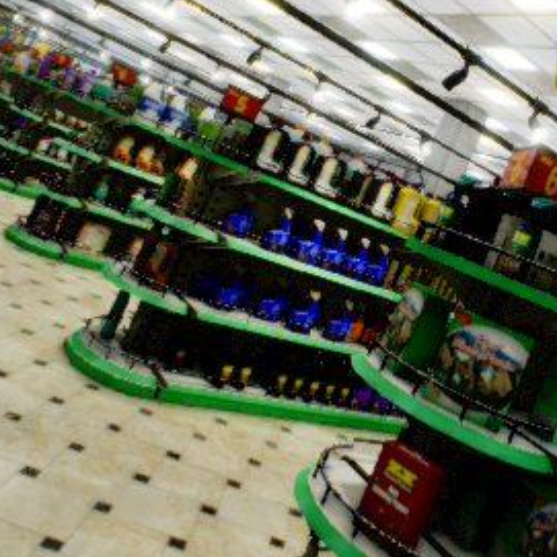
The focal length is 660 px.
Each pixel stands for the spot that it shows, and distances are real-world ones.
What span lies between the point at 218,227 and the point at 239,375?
1.28m

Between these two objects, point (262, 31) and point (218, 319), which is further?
point (262, 31)

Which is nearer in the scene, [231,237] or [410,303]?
[410,303]

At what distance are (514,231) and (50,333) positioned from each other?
449 cm

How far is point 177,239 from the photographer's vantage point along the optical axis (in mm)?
5809

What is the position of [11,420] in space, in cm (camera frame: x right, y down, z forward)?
(-152, 79, 449)

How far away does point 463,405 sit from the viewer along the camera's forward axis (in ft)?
8.61

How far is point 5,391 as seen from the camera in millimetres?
4834

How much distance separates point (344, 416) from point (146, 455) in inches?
92.0

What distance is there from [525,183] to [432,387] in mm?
933

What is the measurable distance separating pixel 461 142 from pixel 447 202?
11150 millimetres

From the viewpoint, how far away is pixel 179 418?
540 cm

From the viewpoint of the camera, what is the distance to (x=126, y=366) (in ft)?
18.3

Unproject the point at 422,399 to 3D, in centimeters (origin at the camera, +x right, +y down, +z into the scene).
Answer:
(59, 48, 267)

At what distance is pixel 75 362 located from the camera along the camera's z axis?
18.5ft

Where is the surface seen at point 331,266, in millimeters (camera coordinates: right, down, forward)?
(515, -133, 5982)

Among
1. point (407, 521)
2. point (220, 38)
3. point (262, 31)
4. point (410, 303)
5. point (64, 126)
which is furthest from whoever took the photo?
point (220, 38)

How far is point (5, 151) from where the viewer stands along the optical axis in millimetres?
15016

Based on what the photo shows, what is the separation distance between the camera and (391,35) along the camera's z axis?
35.5 feet

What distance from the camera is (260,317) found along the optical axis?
5.99 m

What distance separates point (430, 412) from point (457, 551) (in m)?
0.78

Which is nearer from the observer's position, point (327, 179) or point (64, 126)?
point (327, 179)

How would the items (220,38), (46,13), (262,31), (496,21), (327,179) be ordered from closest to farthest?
(327,179)
(496,21)
(46,13)
(262,31)
(220,38)
